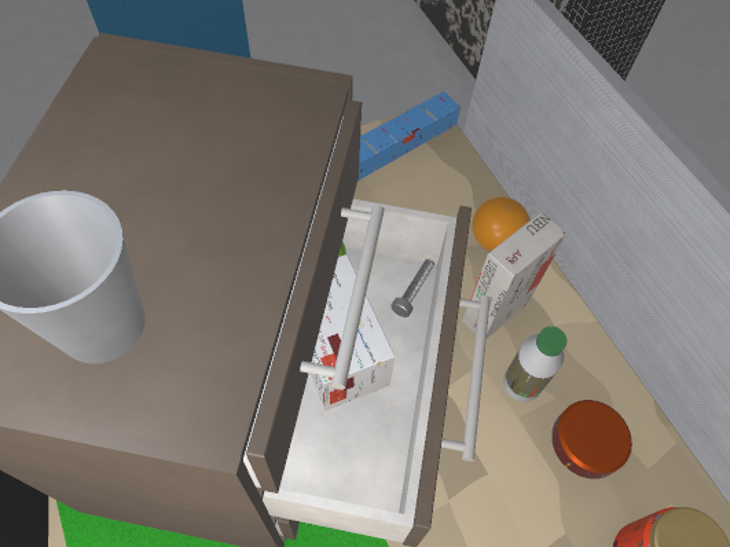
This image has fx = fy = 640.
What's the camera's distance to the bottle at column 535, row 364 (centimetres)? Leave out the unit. 70.3
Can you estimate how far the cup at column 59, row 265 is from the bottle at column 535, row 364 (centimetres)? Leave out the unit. 49.7
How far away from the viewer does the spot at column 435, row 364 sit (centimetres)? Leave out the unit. 57.4
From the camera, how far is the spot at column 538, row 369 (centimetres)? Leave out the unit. 70.4
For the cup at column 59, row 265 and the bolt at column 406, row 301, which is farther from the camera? bolt
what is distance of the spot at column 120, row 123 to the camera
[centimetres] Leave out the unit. 50.5
